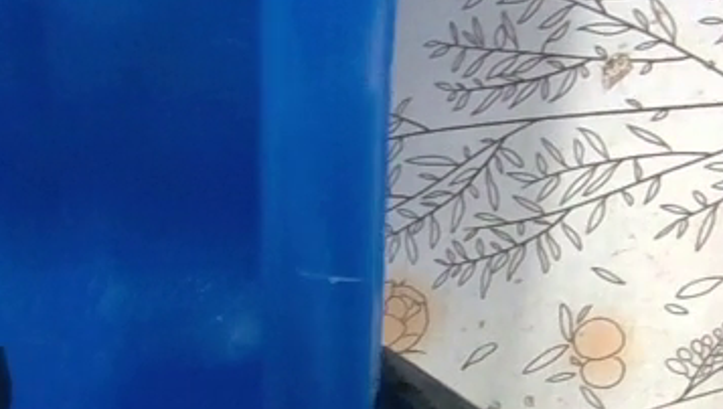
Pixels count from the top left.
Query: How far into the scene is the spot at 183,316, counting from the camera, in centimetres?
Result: 18.4 centimetres
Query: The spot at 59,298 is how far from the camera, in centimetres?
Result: 18.1 centimetres
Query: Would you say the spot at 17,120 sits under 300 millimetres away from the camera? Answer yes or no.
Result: yes
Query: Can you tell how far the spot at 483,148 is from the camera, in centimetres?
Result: 18.4 centimetres
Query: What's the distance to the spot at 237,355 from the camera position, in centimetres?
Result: 18.6 centimetres
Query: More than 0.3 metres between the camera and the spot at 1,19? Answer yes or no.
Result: no
